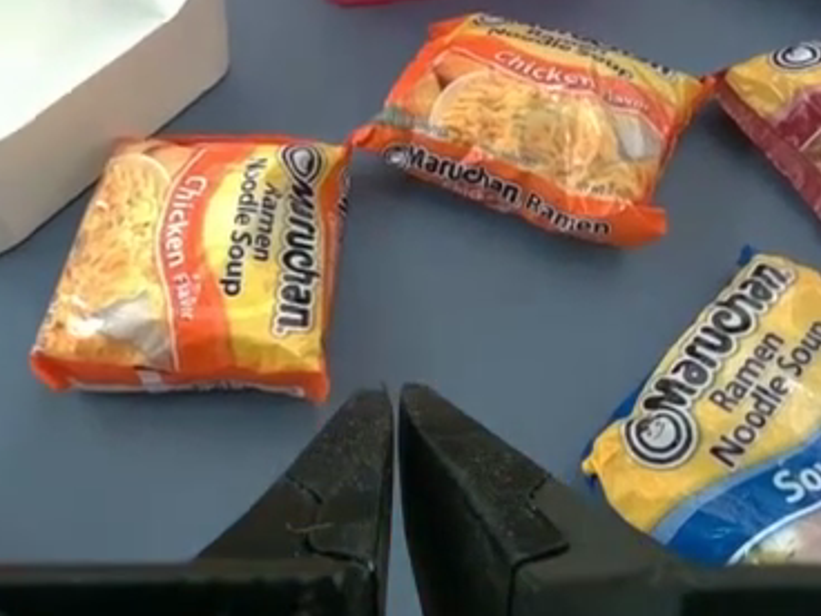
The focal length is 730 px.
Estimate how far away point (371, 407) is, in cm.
9.6
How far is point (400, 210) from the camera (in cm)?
32.8
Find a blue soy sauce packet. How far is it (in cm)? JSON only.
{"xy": [779, 405], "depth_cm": 23.2}
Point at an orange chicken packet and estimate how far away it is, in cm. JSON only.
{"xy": [197, 264], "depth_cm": 27.4}
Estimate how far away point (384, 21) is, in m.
0.410
